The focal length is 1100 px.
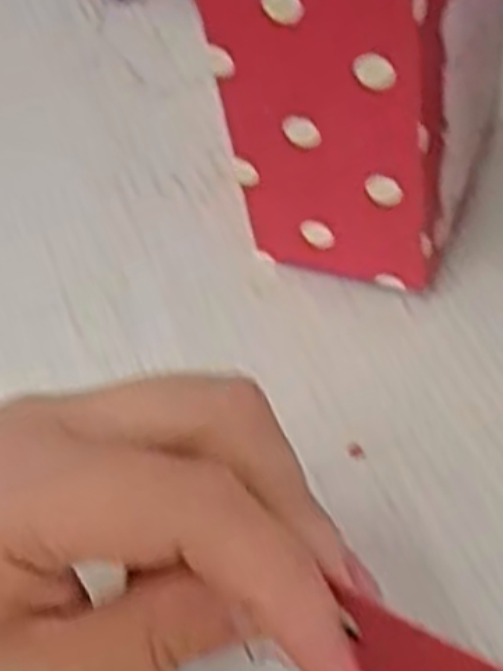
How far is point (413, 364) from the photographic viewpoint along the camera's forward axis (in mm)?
361

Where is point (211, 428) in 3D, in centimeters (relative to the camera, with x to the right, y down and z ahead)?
(-0.8, 1.7, 20.4)

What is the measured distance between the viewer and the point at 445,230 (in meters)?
0.367

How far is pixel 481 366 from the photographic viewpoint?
0.361m

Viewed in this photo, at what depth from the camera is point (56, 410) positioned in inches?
8.36

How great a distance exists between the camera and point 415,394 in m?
0.354

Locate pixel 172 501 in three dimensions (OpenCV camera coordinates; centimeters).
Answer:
(-1.4, 2.8, 18.8)

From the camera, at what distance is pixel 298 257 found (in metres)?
0.383

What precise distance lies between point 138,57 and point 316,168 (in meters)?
0.143

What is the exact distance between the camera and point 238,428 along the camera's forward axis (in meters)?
0.206

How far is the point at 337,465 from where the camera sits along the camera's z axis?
0.345m

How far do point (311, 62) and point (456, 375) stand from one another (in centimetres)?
11.3

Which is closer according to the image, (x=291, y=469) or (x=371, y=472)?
(x=291, y=469)

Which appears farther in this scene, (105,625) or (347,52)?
(347,52)

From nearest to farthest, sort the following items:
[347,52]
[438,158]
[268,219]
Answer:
[347,52] → [438,158] → [268,219]

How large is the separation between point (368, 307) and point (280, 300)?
0.034 meters

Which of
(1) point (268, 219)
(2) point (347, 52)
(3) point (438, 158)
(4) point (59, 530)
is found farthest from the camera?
(1) point (268, 219)

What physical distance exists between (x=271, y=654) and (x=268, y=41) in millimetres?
169

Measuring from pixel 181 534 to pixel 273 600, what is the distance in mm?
20

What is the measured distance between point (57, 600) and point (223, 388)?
2.00 inches

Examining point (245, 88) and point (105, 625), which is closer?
point (105, 625)

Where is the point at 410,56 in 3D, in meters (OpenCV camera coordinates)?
(0.042, -0.074, 0.298)

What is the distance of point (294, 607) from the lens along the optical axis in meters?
0.191
